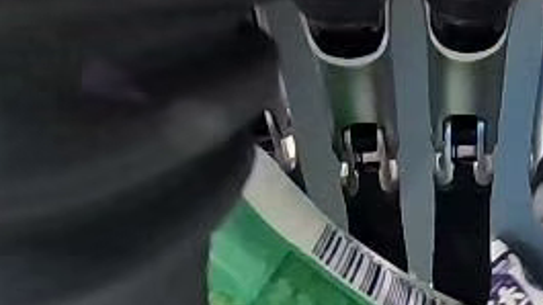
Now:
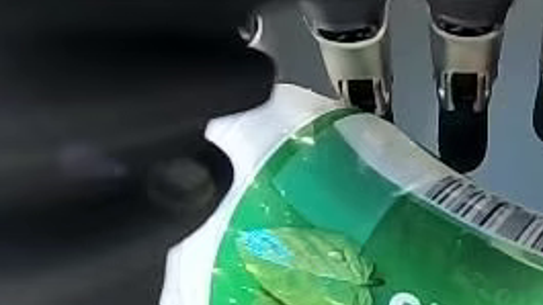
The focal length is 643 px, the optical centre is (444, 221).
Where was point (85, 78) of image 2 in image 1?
on the gripper
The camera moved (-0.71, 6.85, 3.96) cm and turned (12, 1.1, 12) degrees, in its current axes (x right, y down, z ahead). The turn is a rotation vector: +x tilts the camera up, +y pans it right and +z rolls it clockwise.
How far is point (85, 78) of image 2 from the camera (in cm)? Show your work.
Match in image 1: it moves with the camera, so can't triangulate
Depth ≈ 5.5 cm
